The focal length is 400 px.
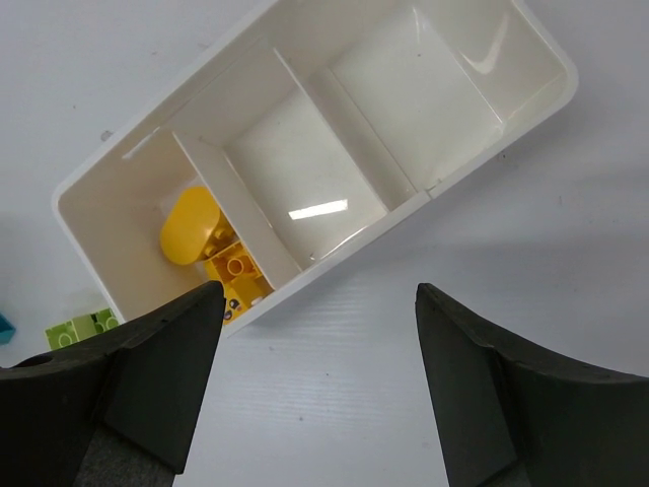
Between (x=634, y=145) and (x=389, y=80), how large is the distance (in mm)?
170

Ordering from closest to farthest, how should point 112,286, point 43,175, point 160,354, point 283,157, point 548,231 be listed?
point 160,354 → point 112,286 → point 548,231 → point 283,157 → point 43,175

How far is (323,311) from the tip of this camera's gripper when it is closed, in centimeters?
16.9

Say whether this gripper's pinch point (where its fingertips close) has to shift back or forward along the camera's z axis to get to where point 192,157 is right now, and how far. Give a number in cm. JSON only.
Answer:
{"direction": "forward", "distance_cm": 11.4}

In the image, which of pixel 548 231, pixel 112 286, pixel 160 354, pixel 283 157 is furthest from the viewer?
pixel 283 157

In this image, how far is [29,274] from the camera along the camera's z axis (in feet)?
1.24

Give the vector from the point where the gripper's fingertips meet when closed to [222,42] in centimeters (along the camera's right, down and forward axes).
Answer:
(-5.7, -13.2, 7.5)

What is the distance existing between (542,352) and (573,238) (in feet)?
0.74

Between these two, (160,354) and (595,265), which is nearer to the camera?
(160,354)

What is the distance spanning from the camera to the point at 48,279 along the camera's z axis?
0.37 meters

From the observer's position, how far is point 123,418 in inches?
3.19

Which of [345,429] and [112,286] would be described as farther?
[345,429]

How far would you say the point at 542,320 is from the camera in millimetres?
279

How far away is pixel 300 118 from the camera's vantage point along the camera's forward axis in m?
0.31

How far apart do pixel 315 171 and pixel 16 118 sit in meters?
0.30

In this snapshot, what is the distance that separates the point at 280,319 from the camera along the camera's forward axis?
0.32 meters

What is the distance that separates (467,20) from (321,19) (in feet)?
0.30

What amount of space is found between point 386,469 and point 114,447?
28.2 cm

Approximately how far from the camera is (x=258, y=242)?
271 mm

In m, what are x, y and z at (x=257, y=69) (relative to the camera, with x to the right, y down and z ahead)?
(-0.050, -0.112, 0.259)

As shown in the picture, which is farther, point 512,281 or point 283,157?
point 283,157

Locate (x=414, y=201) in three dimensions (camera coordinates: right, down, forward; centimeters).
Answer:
(4.1, -2.0, 20.5)

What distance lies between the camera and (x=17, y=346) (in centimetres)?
38.6

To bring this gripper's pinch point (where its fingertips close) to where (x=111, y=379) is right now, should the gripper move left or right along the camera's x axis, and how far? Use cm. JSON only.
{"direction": "left", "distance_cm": 3.8}

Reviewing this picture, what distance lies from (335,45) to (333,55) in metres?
0.01

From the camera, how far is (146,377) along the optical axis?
9.1 cm

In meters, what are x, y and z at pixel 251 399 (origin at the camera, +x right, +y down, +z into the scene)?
(-0.068, 0.133, 0.332)
